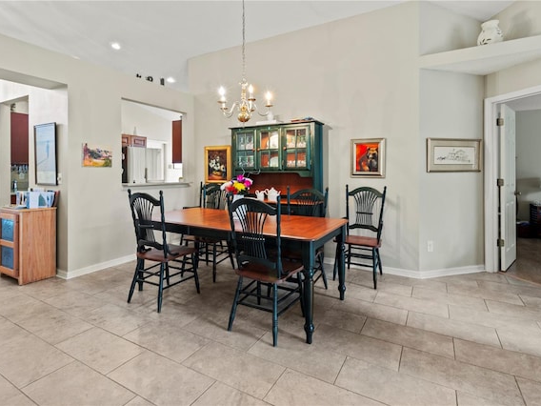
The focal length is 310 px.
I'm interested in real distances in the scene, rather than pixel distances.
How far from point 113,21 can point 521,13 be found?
4990 millimetres

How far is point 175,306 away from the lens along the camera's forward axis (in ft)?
9.71

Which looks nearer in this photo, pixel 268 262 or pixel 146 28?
pixel 268 262

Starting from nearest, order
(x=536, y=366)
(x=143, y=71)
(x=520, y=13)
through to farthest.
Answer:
(x=536, y=366), (x=520, y=13), (x=143, y=71)

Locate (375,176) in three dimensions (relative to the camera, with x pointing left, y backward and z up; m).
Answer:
(-1.36, -4.09, 0.34)

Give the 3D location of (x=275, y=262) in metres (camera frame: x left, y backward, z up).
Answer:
(-0.04, -2.40, -0.45)

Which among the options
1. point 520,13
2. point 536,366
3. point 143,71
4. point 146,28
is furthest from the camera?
point 143,71

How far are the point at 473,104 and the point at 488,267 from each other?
2.08 meters

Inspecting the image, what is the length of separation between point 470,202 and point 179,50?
4.94 meters

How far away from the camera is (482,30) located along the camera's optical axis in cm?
381

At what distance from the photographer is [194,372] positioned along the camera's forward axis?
77.9 inches

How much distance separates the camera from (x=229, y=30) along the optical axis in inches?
179

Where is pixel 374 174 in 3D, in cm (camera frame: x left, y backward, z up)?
(-134, -409, 36)

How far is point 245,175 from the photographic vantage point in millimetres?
4867

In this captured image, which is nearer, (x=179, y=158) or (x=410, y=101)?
(x=410, y=101)

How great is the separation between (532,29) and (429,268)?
114 inches

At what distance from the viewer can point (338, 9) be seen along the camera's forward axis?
397cm

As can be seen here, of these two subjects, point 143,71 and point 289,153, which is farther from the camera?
point 143,71

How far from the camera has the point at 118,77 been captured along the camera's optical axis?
4.19 m

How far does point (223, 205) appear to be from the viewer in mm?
4418

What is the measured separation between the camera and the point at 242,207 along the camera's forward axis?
2.42 metres

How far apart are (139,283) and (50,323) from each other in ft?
2.82

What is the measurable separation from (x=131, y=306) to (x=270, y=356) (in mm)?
1544
